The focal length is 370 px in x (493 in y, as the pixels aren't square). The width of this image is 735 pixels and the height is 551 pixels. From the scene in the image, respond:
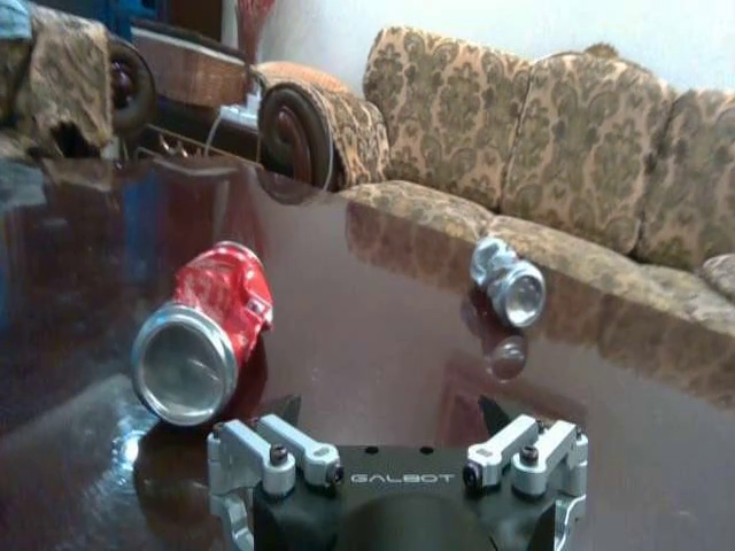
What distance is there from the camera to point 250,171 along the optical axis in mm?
843

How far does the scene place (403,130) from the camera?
1729mm

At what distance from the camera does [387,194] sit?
126.5 centimetres

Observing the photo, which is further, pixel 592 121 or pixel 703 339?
pixel 592 121

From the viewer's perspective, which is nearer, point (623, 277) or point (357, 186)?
point (623, 277)

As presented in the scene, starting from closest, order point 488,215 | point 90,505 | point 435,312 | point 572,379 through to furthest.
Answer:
point 90,505 → point 572,379 → point 435,312 → point 488,215

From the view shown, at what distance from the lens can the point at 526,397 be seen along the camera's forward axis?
31.2cm

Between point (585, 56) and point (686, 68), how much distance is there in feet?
1.559

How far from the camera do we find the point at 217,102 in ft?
5.535

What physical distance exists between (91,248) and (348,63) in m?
1.991

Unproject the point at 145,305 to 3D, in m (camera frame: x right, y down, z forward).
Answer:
(-0.188, 0.014, 0.307)

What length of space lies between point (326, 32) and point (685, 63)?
1745 mm

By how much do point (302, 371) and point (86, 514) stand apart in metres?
0.142

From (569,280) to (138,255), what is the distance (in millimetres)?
673

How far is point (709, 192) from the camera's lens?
53.41 inches

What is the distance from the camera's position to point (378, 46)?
5.779 feet

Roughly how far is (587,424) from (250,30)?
92.84 inches

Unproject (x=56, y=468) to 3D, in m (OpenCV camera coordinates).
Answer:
(-0.150, 0.067, 0.176)

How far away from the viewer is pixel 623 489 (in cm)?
24.7

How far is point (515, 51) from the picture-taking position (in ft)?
5.953

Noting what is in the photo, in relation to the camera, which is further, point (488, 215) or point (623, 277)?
point (488, 215)

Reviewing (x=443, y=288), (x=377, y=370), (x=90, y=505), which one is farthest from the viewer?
(x=443, y=288)

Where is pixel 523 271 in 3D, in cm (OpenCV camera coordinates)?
(17.3, -1.0, 42.5)
